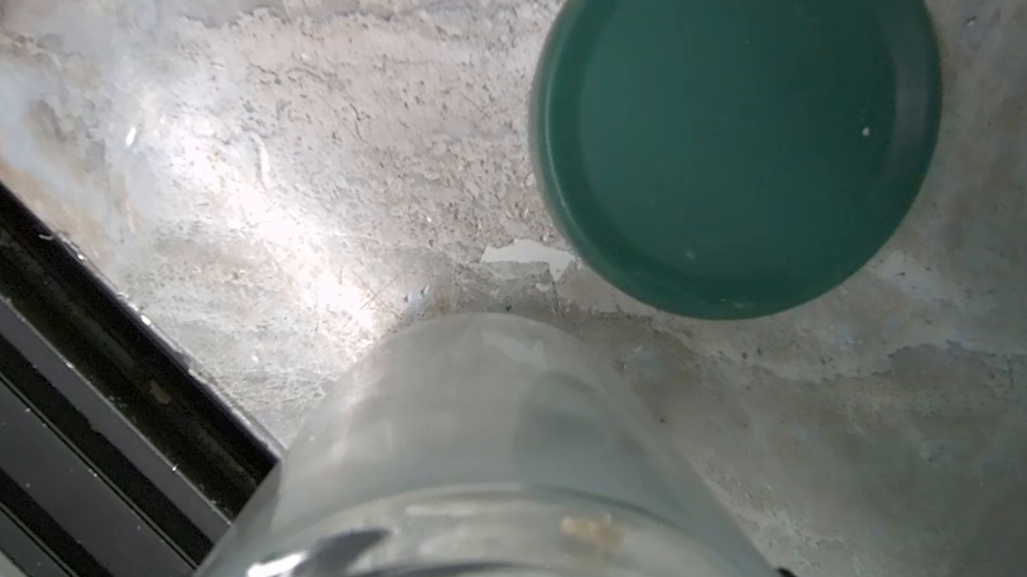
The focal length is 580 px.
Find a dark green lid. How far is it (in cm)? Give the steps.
Position in the image: (735, 95)
Edges: (558, 15), (915, 194)
Size in the image = √((915 − 558)² + (194 − 15)²) = 399 px
Physical size ≈ 8.5 cm
Depth = focal length × physical size / size in the image = 580 × 8.5 / 399 = 12.4 cm
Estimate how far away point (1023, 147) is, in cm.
13.8
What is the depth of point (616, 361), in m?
0.151
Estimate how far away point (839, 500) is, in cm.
15.3
